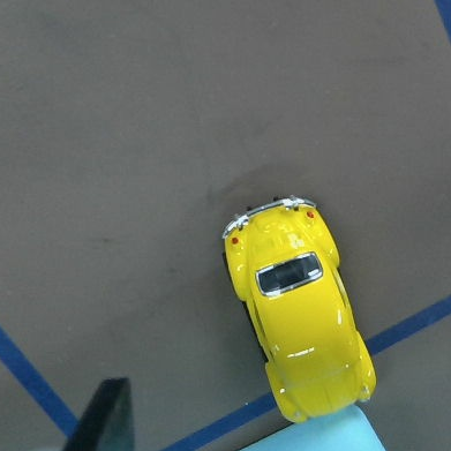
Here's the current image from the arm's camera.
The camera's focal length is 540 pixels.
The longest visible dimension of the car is 0.098 metres.
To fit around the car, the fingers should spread 0.041 metres.
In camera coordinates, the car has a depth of 0.210 metres.
